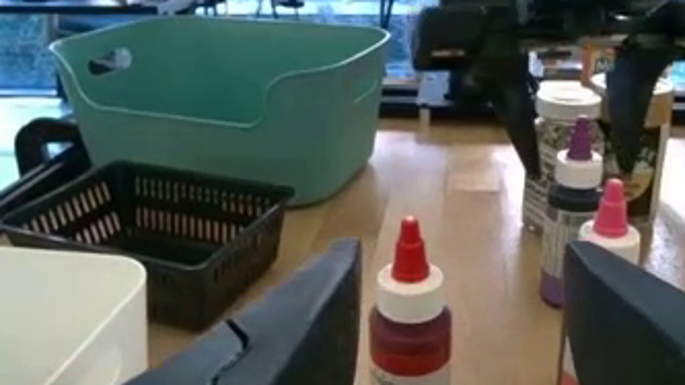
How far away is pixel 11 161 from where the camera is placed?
121.77 inches

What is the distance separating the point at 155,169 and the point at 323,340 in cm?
44.5

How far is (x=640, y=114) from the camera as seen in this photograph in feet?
1.247

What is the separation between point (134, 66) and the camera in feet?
2.243

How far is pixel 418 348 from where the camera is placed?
0.886 ft

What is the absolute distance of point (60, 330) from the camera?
349 millimetres

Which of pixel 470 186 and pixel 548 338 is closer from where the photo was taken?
pixel 548 338

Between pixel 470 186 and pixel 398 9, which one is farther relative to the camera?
pixel 398 9

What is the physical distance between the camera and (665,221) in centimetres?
50.8

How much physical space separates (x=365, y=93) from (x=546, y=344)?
0.879 ft

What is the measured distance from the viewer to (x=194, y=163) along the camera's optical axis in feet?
1.835

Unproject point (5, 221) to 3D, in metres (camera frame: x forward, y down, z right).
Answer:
(0.433, 0.017, -0.209)

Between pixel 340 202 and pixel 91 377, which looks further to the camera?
pixel 340 202

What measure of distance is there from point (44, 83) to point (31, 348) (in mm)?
3869

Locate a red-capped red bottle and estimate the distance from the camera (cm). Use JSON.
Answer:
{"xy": [408, 353], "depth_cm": 27.1}

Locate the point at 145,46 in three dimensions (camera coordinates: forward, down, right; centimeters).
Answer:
(69.1, -15.0, -20.0)

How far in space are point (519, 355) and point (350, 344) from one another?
0.997 ft

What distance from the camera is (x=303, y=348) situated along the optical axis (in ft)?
0.231
